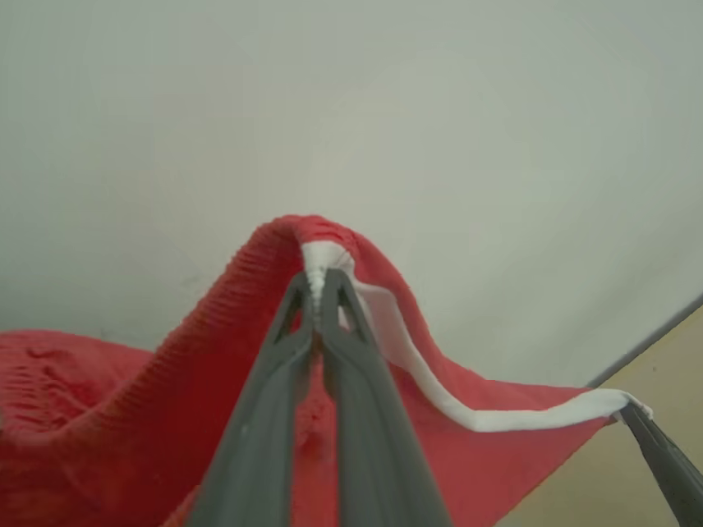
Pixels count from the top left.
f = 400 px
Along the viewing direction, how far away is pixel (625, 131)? 20.3 in
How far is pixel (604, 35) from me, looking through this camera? 16.2 in
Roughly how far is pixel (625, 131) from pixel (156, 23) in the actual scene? 21.2 in
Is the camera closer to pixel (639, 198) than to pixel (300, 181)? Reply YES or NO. NO
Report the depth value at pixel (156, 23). 8.9 in
